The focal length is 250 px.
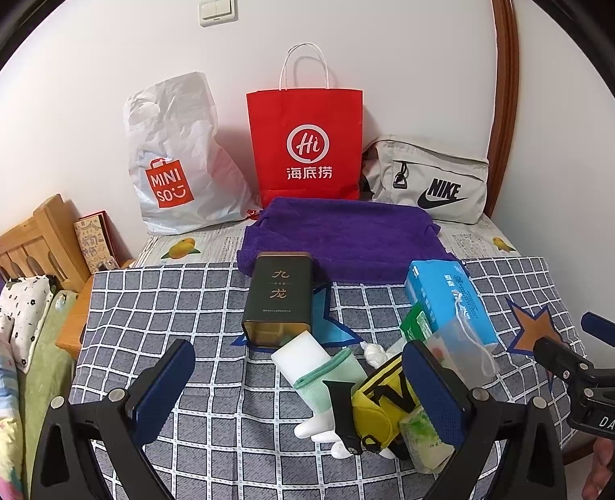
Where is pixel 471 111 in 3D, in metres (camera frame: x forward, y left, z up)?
(0.537, -0.491, 0.427)

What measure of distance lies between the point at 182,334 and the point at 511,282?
593mm

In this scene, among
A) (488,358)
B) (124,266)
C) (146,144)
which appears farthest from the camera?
(124,266)

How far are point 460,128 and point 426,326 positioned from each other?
0.635m

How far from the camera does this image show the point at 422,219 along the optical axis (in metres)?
0.484

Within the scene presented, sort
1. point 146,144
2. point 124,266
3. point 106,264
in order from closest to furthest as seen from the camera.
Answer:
1. point 146,144
2. point 106,264
3. point 124,266

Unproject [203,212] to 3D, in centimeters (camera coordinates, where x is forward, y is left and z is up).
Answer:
(46.4, 20.7, 7.9)

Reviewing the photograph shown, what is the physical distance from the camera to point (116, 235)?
675 mm

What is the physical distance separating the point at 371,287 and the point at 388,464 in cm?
25.8

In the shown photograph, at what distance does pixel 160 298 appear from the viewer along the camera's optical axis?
34.9cm

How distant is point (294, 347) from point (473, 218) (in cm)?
56.1

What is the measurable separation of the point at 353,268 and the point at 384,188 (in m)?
0.271

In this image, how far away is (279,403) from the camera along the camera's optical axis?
0.771 feet

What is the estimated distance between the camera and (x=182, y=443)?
185 millimetres

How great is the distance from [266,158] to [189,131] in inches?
6.86

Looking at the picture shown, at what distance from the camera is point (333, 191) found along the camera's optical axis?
544mm

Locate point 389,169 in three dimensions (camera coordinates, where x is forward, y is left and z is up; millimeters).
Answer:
(529, -189, 187)

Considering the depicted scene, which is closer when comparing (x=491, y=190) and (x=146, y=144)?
(x=146, y=144)

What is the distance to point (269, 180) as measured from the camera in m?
0.526

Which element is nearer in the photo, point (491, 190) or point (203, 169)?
point (203, 169)

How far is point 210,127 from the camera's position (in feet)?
1.266

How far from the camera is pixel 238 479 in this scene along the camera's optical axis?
160 mm
